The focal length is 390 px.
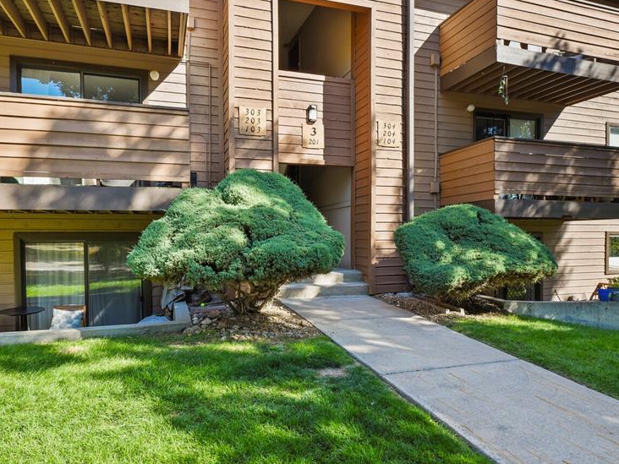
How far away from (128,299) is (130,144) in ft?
9.62

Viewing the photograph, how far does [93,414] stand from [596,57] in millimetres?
10188

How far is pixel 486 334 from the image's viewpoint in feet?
16.0

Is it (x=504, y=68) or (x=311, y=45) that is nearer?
(x=504, y=68)

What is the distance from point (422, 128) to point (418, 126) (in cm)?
11

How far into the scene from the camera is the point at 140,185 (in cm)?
597

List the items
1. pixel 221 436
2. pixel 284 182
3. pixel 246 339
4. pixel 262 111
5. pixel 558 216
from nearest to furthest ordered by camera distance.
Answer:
pixel 221 436 → pixel 246 339 → pixel 284 182 → pixel 262 111 → pixel 558 216

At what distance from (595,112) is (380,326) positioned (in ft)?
29.5

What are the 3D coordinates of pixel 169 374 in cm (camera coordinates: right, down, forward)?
(-123, 124, 332)

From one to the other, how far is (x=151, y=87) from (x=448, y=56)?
5.99 meters

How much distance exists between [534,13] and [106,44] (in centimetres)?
781

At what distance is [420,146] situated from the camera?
26.9 ft

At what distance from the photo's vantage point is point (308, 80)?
737 cm

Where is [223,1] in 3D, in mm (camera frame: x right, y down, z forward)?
(-1551, -4131, 6756)

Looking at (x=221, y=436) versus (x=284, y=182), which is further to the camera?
(x=284, y=182)

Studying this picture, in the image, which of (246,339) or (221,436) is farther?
(246,339)

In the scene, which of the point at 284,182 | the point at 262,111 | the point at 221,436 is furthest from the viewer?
the point at 262,111

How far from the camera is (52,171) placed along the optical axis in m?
5.02

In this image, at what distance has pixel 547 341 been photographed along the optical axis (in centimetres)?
471

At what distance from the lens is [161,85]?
6631 mm

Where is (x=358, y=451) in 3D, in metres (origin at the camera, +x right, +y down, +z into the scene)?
(0.29, 1.30, 2.33)

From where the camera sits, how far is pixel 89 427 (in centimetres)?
249

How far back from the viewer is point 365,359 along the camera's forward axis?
12.7ft
